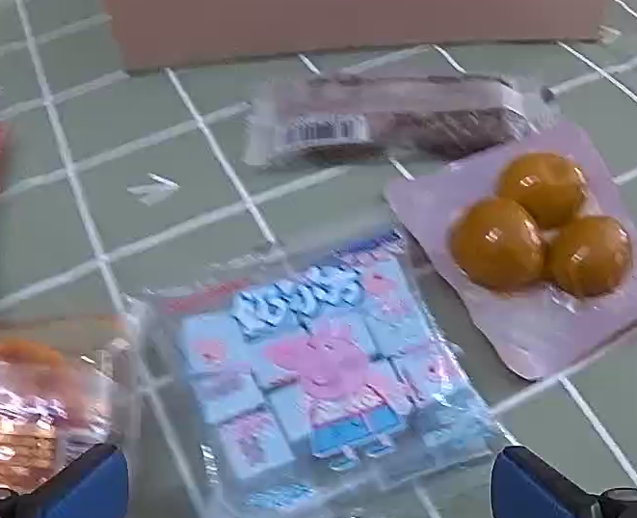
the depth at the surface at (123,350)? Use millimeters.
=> 194 millimeters
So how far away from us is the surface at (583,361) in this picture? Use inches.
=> 7.3 inches
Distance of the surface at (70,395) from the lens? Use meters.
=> 0.173 meters
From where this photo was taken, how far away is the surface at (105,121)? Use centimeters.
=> 26.0 centimeters
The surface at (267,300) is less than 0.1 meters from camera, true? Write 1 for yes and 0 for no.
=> 0
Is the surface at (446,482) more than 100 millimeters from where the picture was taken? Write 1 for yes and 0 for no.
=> 1
